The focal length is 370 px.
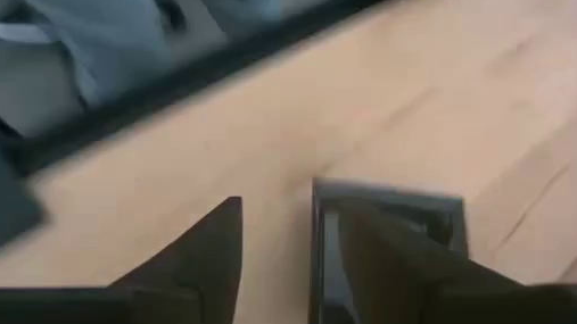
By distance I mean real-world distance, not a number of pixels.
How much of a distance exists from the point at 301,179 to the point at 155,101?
0.072m

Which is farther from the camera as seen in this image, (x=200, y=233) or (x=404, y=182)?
(x=404, y=182)

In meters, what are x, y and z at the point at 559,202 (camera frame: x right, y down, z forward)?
(0.126, 0.019, 0.183)

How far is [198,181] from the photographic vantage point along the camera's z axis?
0.149m

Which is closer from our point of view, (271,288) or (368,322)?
(368,322)

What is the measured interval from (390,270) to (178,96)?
0.394 feet

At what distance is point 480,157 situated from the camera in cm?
18.3

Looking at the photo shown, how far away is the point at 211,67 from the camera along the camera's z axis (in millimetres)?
168

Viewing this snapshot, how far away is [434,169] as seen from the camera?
175 millimetres

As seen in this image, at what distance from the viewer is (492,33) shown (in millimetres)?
215

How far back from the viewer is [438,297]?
6.1 centimetres

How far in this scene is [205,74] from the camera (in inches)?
6.54

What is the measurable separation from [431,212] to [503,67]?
0.358 feet

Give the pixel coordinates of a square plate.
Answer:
(334, 265)

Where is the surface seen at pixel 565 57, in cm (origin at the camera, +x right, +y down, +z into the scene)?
(15.7, -6.0, 22.0)

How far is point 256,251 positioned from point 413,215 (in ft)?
0.206

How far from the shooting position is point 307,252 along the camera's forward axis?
149mm
